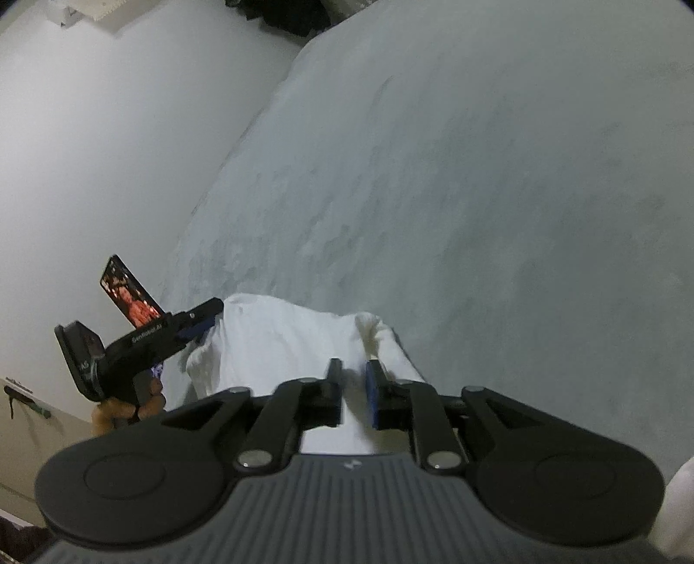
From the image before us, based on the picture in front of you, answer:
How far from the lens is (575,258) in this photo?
11.7 centimetres

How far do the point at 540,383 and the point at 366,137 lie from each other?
0.300m

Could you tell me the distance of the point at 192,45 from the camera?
1478 mm

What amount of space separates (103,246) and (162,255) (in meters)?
0.344

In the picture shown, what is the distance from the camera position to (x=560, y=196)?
13.4cm

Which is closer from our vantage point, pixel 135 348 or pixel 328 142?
pixel 135 348

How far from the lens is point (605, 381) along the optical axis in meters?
0.088

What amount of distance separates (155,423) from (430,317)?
0.450 feet

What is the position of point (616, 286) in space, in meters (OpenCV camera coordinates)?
(0.109, -0.001, 0.098)

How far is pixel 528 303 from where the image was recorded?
0.127 m

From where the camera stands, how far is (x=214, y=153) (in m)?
1.671

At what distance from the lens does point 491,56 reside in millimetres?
226

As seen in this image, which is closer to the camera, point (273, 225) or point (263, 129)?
point (273, 225)

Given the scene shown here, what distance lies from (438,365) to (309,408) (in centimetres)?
8.0

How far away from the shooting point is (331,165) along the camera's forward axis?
0.353 metres

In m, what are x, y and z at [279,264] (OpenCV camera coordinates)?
(-0.074, -0.024, 0.332)

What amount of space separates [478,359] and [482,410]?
6.7cm

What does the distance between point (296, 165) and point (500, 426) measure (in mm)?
459

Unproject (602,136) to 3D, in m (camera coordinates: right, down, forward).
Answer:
(0.140, -0.084, 0.122)

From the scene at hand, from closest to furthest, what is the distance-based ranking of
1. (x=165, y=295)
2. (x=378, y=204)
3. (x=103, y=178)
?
(x=378, y=204) → (x=165, y=295) → (x=103, y=178)

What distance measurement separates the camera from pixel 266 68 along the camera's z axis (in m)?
1.814

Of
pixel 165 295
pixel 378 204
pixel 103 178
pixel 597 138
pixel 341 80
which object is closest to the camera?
pixel 597 138

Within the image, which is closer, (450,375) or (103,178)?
(450,375)
